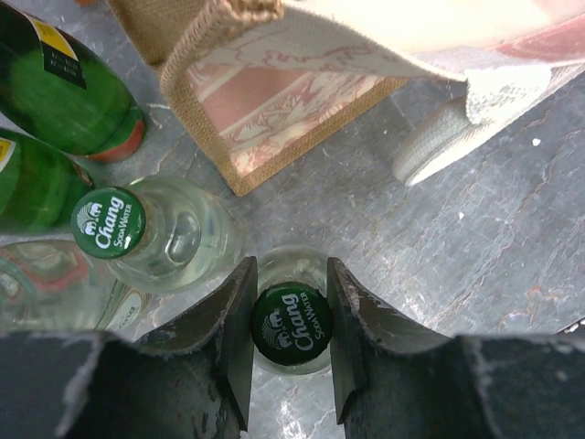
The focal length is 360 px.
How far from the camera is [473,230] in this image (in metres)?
0.30

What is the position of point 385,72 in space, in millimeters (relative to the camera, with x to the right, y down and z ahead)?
(25, -42, 102)

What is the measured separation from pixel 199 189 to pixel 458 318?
232mm

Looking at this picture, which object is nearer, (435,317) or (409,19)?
(409,19)

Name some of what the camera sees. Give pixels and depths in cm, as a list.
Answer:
- bottle [292,326]: 10.7 cm

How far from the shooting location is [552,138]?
31.4 centimetres

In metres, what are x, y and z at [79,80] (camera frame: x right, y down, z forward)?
(-0.128, -0.080, 0.205)

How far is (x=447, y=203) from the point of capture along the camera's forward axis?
0.30 metres

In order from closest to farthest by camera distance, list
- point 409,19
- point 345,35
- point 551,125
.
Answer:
point 345,35, point 409,19, point 551,125

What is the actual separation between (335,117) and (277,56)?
0.20 m

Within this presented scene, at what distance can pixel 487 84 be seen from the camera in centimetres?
10.3

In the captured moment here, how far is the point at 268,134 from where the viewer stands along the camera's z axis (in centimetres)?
26.7

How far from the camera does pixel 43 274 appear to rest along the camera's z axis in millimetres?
176

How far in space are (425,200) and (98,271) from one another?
0.25m

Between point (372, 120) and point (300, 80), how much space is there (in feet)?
0.40

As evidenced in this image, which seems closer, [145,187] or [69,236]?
[145,187]

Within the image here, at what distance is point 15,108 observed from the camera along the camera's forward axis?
0.20m

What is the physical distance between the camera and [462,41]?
14.3cm
